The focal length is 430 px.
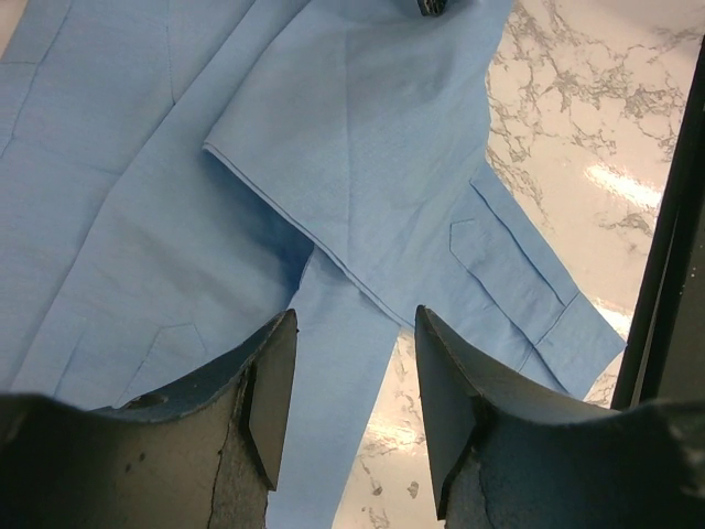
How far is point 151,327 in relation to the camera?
0.822 ft

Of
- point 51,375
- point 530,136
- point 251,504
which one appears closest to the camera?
point 251,504

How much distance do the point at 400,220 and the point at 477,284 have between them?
0.288 feet

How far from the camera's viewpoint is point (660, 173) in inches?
13.84

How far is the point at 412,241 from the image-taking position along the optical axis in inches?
10.54

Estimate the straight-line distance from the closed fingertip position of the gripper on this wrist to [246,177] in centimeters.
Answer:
10.3

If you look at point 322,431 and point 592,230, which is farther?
point 592,230

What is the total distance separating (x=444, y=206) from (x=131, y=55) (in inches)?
8.32

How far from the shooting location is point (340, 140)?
220mm

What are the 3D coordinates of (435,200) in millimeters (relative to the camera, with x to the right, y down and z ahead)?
(48, -41, 268)

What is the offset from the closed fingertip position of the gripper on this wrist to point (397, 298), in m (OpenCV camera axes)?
(0.027, 0.002, 0.132)

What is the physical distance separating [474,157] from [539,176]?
7.5cm

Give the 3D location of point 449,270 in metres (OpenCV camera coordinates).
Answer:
(0.062, 0.003, 0.297)

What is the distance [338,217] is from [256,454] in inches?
5.80

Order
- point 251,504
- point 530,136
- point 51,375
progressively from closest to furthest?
point 251,504 < point 51,375 < point 530,136

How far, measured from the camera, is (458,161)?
26.6cm

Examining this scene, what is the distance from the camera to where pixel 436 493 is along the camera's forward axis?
0.110 metres

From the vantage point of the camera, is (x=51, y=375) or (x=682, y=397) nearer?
(x=51, y=375)

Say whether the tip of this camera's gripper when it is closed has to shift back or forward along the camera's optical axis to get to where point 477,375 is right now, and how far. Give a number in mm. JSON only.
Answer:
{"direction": "back", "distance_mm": 61}

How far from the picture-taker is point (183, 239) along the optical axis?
0.257 meters

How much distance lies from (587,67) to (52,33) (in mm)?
368

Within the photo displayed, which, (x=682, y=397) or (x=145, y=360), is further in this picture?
(x=682, y=397)

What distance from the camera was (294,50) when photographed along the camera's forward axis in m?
0.254

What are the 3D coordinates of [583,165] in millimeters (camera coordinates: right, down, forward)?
(174, -78, 332)

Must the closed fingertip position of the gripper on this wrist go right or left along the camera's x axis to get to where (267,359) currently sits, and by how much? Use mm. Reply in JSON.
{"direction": "left", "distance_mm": 20}

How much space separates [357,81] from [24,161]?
19.1 cm

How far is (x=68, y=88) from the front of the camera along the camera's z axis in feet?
0.804
